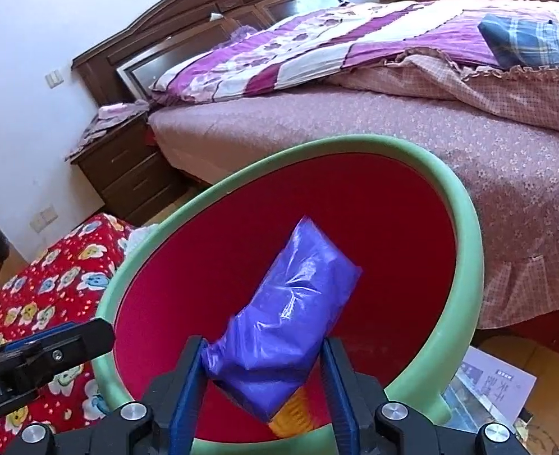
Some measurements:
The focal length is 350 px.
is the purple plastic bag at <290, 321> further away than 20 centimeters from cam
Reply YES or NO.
NO
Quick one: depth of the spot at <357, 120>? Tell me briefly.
The camera depth at the spot at <357, 120> is 64.1 centimeters.
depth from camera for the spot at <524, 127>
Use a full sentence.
In camera coordinates, the spot at <524, 127> has a depth of 39.9 centimeters.
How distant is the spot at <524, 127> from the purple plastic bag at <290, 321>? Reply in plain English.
Straight-line distance, the purple plastic bag at <290, 321> to the spot at <524, 127>: 49.1 centimeters.
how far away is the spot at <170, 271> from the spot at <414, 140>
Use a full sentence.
Going straight from the spot at <414, 140> to the spot at <170, 271> covers 41.7 centimeters.
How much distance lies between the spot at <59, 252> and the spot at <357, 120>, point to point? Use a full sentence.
The spot at <357, 120> lies at a distance from the spot at <59, 252> of about 56.3 centimeters.
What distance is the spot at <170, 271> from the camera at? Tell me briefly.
The camera depth at the spot at <170, 271> is 27.9 centimeters.
